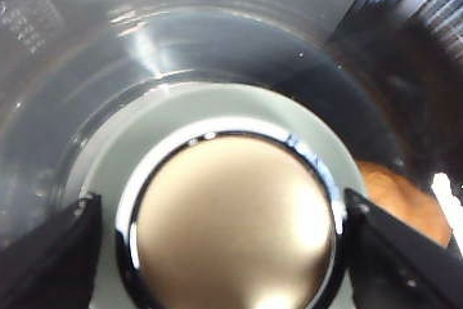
my fingertips and the round knob @ (234, 236): how far apart? Roughly is fine.

About 2cm.

